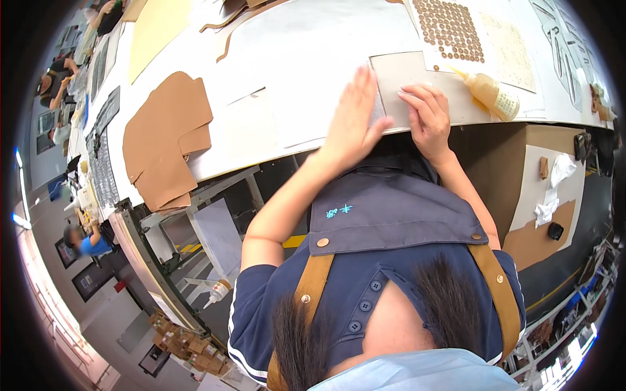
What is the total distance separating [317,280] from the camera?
0.211 meters

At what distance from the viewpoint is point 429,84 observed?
28.4cm

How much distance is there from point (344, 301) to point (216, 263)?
69.9 centimetres

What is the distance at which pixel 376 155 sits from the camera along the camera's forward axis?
1.478 feet

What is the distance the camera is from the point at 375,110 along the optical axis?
1.055 ft

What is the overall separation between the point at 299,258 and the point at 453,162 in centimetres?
31.1

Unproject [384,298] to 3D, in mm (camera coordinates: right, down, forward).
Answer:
(65, 111, 184)

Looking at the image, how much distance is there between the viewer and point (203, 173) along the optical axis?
0.431 metres

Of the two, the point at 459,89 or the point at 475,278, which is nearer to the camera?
the point at 475,278

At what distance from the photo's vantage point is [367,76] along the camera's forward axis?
0.261 m

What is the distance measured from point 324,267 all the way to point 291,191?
5.93 inches

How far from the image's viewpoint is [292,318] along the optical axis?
0.186 meters

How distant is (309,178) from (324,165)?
32 millimetres

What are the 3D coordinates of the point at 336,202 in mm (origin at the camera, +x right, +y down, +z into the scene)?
(20, 13, 296)

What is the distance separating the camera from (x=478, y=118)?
0.923ft

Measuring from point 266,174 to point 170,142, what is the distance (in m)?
0.826

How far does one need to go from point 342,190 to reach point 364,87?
0.170m

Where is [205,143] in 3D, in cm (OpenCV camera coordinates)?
(-26.9, -11.5, 38.9)

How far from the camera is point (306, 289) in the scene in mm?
207
